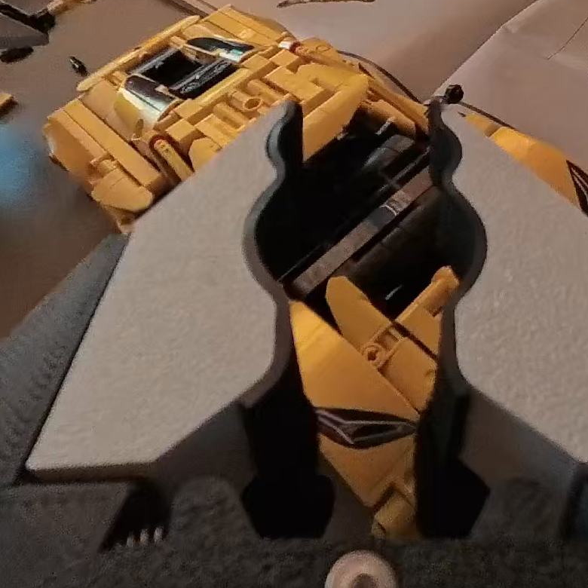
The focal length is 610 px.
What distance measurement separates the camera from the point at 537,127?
235mm

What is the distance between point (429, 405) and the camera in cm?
16.3

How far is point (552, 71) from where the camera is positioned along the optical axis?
0.25 m

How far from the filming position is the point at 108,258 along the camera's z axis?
0.09m

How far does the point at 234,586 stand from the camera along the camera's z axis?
57mm

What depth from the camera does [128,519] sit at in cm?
6.8

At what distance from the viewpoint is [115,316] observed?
3.39 inches
